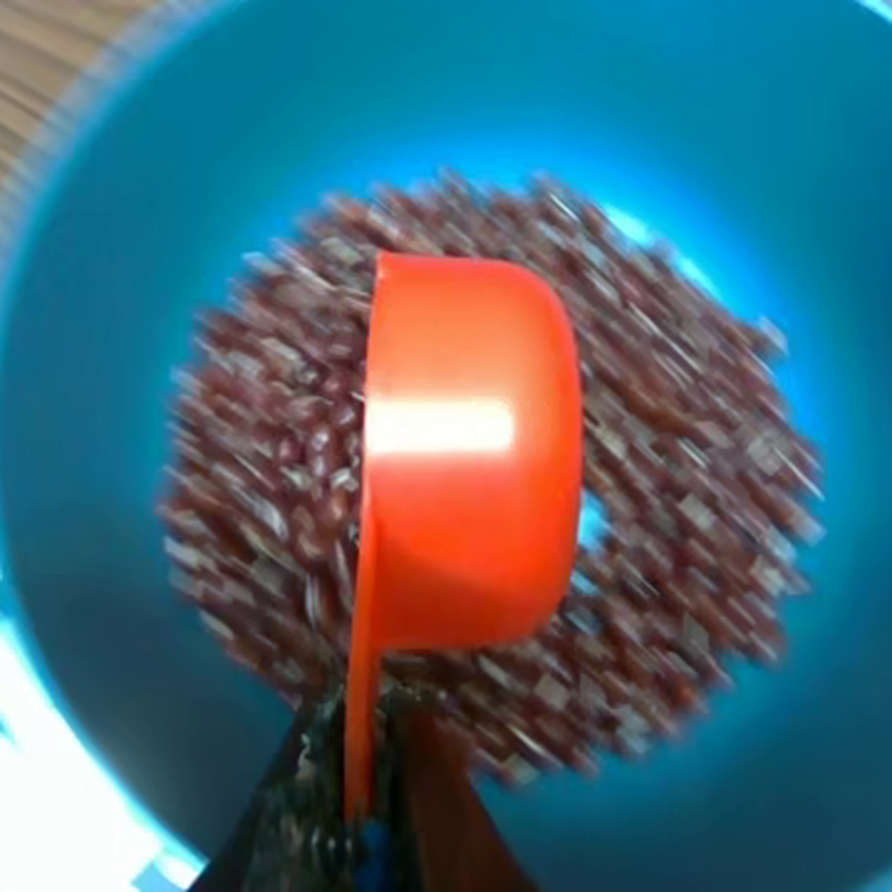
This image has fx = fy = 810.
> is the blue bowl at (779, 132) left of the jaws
No.
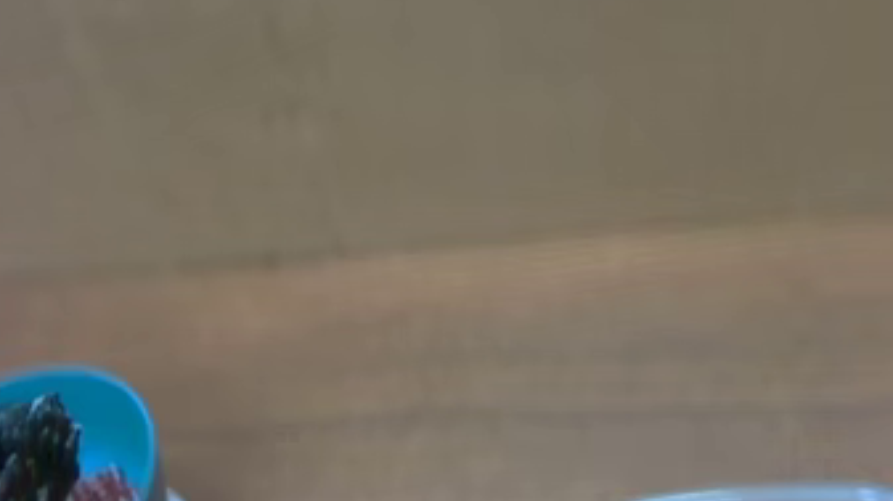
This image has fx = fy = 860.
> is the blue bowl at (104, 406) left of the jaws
Yes.
